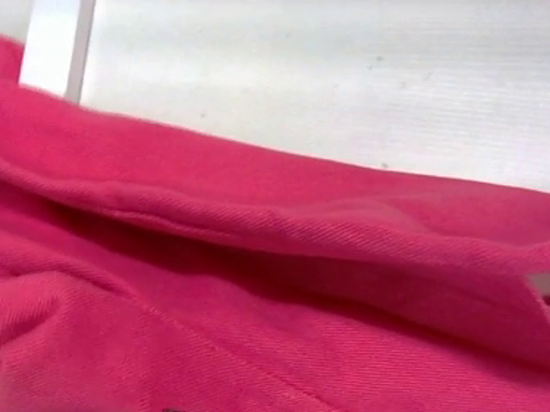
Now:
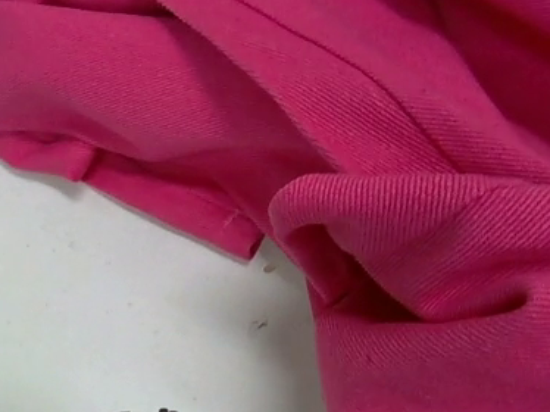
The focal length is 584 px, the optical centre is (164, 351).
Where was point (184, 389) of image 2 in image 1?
out of view
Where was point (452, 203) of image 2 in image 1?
out of view
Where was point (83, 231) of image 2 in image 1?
out of view
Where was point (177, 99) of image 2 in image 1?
out of view
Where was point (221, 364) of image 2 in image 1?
out of view
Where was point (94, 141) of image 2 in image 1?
out of view
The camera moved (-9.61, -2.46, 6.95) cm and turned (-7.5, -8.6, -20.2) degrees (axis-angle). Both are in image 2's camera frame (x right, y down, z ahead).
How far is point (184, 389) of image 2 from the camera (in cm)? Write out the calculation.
In image 1: out of view, so can't triangulate
Depth by eye ≈ 27.5 cm
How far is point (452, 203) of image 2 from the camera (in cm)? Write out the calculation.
In image 1: out of view, so can't triangulate
Depth by eye ≈ 13.6 cm
